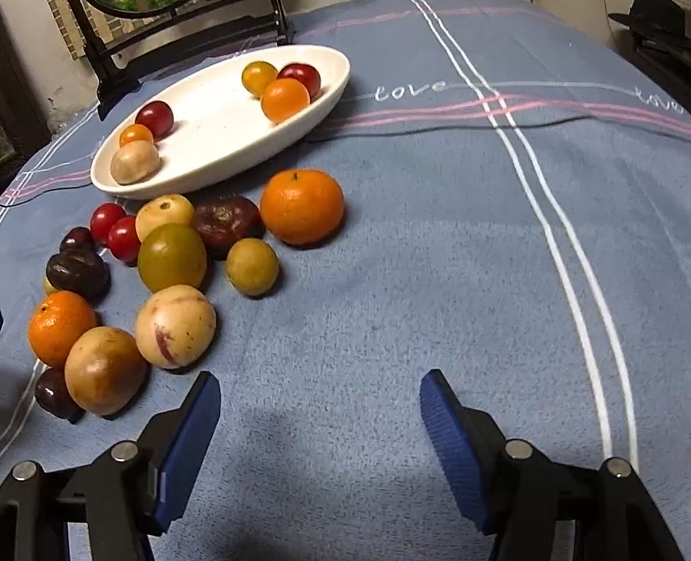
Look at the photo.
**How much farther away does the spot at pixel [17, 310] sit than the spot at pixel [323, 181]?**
about 3.8 centimetres

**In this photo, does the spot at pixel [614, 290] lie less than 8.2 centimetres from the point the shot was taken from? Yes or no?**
no

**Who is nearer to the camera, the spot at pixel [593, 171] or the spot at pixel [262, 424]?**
the spot at pixel [262, 424]

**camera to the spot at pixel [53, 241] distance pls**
about 26.9 centimetres

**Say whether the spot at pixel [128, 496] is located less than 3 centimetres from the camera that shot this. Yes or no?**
no

